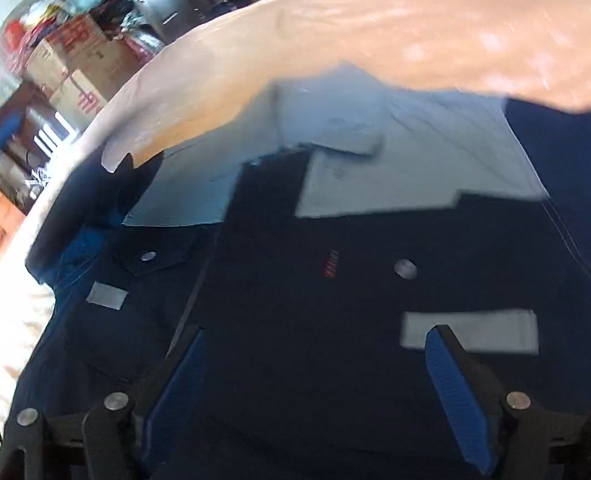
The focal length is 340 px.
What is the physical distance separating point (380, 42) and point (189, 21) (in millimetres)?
2488

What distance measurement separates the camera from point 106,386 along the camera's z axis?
24.0 centimetres

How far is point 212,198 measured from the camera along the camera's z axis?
328mm

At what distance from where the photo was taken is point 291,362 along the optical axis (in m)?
0.193

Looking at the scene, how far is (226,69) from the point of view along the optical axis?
0.589 m

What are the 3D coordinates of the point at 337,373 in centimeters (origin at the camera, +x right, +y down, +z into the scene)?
(2.3, 7.4, 17.8)

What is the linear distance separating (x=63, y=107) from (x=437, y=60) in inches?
72.67

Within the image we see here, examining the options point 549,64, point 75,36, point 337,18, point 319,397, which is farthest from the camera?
point 75,36

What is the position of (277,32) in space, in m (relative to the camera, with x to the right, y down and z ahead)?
(-0.044, -0.442, 0.628)

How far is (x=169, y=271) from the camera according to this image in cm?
29.3

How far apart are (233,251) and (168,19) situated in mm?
2474

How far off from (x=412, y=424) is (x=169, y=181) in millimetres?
363

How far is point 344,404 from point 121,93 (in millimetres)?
1097

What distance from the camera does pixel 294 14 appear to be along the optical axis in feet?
2.264

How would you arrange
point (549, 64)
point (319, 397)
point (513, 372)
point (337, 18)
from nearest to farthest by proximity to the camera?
point (513, 372) → point (319, 397) → point (549, 64) → point (337, 18)

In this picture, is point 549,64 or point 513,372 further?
point 549,64

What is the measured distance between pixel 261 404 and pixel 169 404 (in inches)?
4.88

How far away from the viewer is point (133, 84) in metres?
0.910

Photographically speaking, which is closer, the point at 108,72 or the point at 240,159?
the point at 240,159

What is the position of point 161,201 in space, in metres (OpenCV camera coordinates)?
(-0.156, -0.045, 0.373)

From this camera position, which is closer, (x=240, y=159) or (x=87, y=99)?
(x=240, y=159)

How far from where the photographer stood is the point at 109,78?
1.459 m

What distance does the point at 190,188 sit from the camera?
0.359 m
